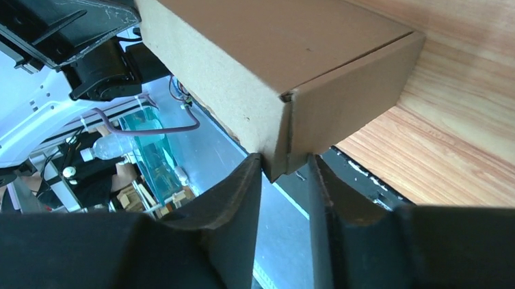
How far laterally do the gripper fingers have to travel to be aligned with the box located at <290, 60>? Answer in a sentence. Laterally, the box located at <290, 60> lies away from the gripper tips by 9 mm to the right.
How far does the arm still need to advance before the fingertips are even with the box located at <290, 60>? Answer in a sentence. The fingertips would draw level with the box located at <290, 60> after a forward move of 23 mm.
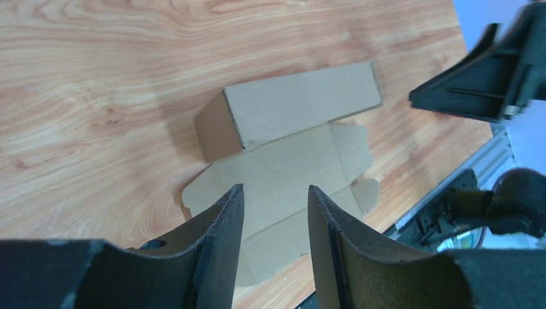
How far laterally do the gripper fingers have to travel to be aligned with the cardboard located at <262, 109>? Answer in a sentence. Laterally, the cardboard located at <262, 109> lies away from the gripper tips by 11 mm to the left.
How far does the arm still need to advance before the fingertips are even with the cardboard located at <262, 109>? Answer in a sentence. The fingertips would draw level with the cardboard located at <262, 109> after a forward move of 89 mm.
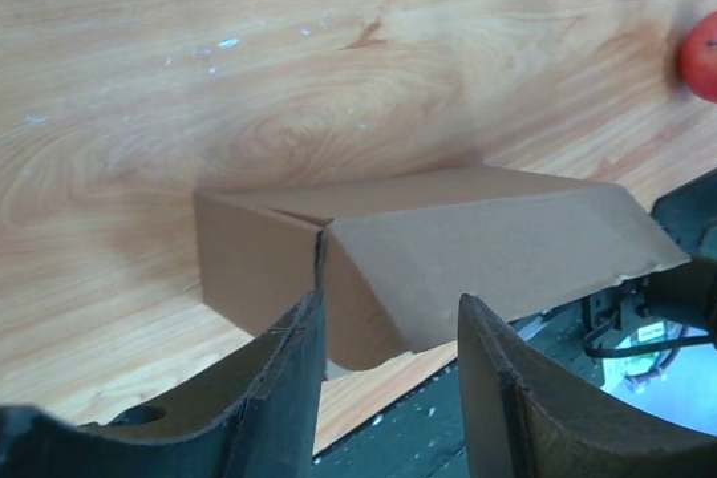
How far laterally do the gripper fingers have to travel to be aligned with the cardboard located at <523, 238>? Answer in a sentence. Laterally, the cardboard located at <523, 238> lies away from the gripper tips by 48 mm to the right.
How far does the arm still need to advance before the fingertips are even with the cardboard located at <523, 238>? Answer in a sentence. The fingertips would draw level with the cardboard located at <523, 238> after a forward move of 51 mm.
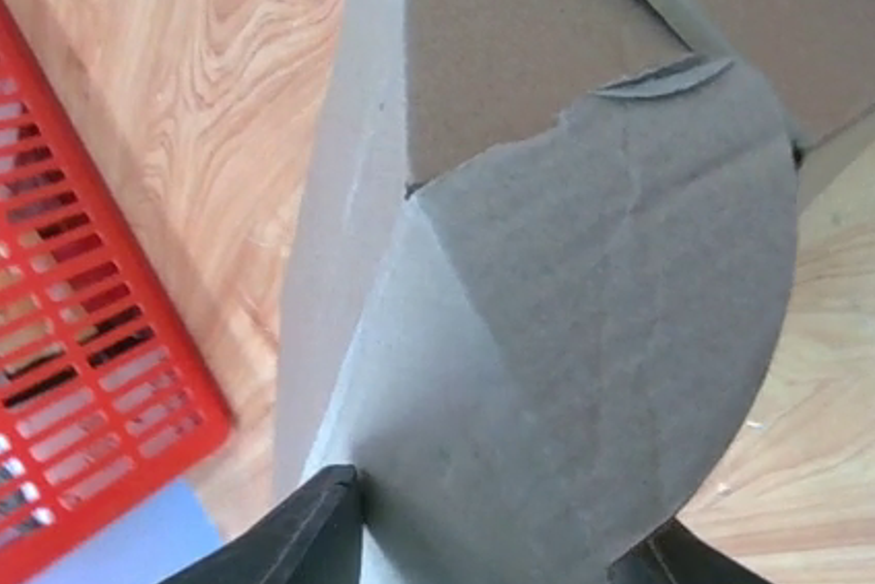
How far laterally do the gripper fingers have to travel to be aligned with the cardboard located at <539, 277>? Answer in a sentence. Laterally, the cardboard located at <539, 277> lies away from the gripper tips by 13 mm to the right.
